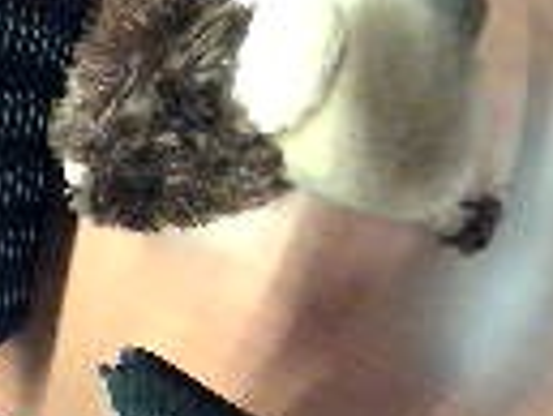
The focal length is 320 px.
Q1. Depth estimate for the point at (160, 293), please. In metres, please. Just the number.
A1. 0.171

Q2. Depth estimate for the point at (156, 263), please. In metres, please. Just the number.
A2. 0.169

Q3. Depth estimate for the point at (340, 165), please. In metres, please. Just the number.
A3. 0.096

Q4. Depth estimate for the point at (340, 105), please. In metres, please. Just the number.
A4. 0.088

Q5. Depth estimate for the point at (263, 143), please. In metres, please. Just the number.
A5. 0.095

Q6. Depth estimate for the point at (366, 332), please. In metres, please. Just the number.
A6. 0.169

